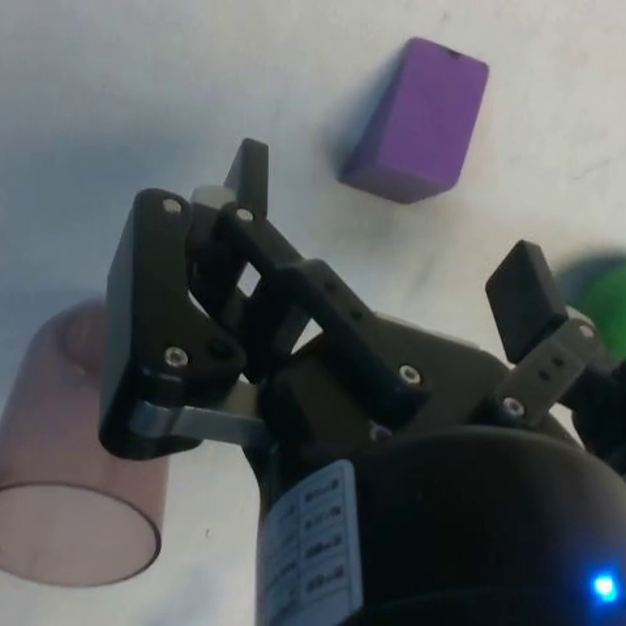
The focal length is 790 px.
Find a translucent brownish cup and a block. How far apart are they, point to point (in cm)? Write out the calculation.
Translucent brownish cup: pixel (65, 514), depth ≈ 27.0 cm
Block: pixel (407, 159), depth ≈ 25.5 cm
Difference across the image ≈ 16.3 cm
Depth difference = 27.0 - 25.5 = 1.5 cm
Straight-line distance = √(difference across the image² + depth difference²) = √(16.3² + 1.5²) = 16.4 cm
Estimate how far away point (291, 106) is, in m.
0.274
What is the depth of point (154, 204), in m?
0.180
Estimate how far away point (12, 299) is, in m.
0.336
